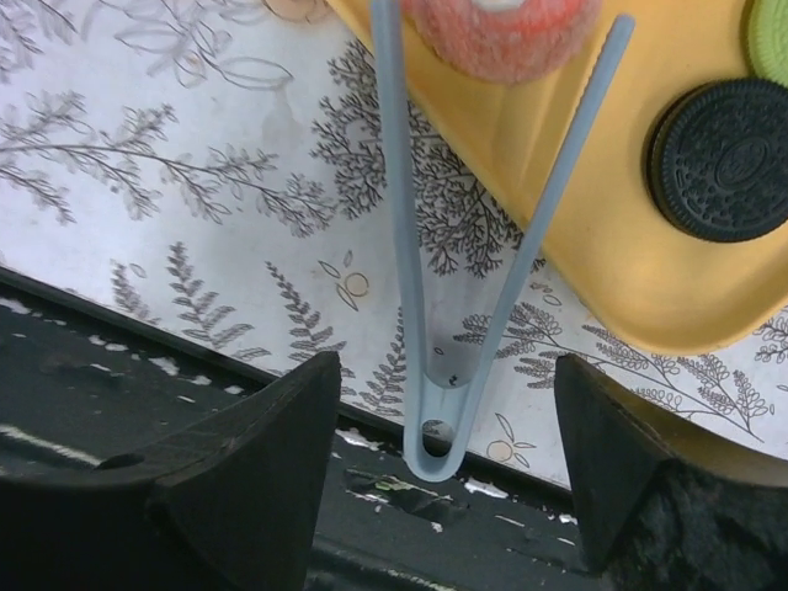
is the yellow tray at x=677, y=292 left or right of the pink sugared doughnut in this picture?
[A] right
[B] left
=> A
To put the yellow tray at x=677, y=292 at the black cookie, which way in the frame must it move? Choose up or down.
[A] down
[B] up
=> B
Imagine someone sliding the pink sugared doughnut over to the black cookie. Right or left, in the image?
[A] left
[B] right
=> B
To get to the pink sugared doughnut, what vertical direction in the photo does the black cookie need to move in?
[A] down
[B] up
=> B
